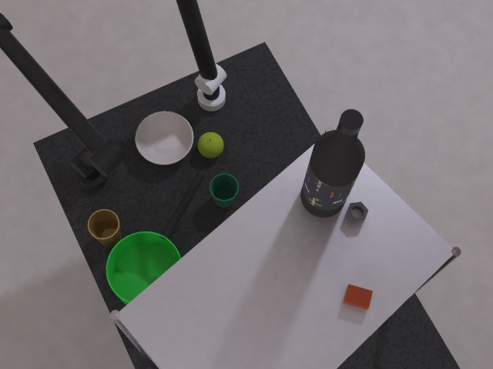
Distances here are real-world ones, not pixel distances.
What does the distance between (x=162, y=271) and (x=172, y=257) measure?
43 millimetres

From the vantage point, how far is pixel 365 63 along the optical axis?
9.191 feet

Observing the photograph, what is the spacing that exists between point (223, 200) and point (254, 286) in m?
0.563

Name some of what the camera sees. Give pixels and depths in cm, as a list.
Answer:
- cup [105, 227]: 175.2 cm
- bowl [164, 137]: 184.8 cm

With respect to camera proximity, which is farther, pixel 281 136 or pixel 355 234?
pixel 281 136

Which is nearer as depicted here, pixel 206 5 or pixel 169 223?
pixel 169 223

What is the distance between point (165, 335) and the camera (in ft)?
3.740

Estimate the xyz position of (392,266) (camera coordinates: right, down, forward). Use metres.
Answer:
(0.238, 0.134, 1.188)

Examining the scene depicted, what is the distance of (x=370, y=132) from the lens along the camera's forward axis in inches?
106.32

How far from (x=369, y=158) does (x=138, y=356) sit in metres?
1.312

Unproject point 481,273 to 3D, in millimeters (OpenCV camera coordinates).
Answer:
(812, 308, 2526)

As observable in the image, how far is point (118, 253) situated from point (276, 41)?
4.589 ft

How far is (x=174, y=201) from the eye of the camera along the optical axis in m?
1.795

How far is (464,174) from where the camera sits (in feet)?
8.703

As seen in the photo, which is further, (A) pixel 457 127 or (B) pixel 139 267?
(A) pixel 457 127

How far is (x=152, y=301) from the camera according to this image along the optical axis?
1158mm

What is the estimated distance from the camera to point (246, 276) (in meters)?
1.176

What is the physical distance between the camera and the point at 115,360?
2.392 meters
